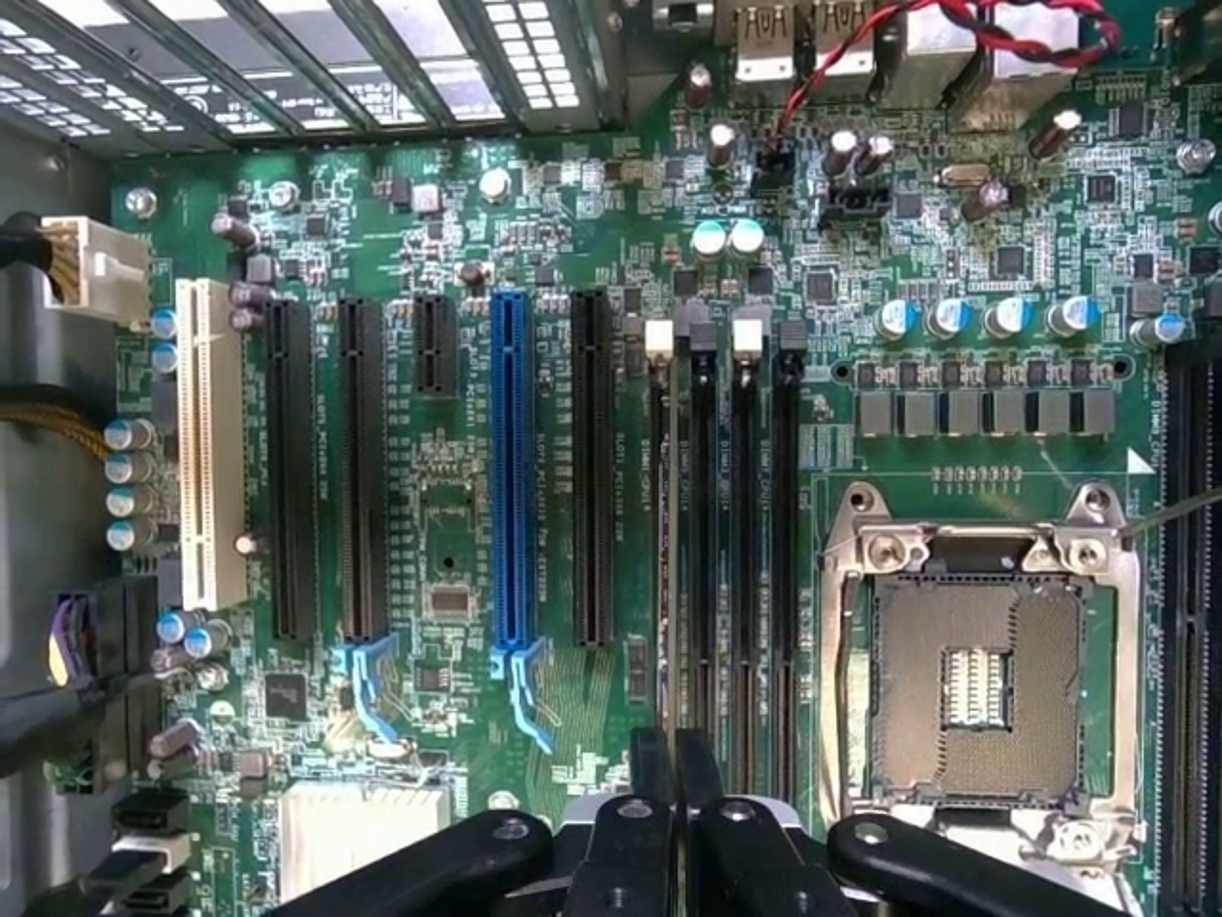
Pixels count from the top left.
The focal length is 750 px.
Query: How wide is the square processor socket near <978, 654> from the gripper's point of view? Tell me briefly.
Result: It measures about 1.9 in.
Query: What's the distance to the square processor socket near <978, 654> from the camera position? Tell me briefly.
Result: About 7.3 in.
